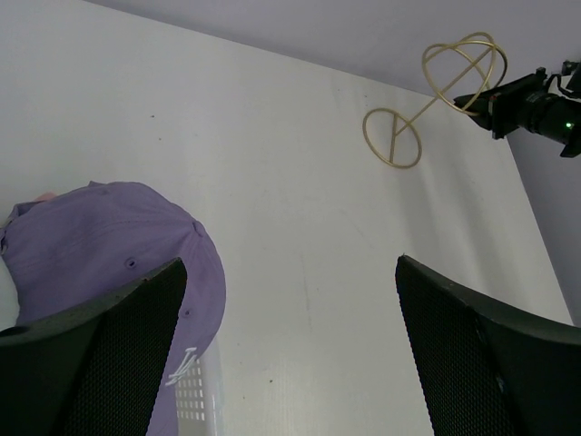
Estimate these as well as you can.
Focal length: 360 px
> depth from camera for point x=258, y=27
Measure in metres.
0.65 metres, roughly.
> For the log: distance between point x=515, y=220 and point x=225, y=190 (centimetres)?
Just about 66 centimetres.
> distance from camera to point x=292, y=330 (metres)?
0.50 metres.
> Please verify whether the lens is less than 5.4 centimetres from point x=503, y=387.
nope
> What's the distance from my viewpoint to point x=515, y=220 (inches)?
It's roughly 32 inches from the lens.
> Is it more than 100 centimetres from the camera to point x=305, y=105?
nope
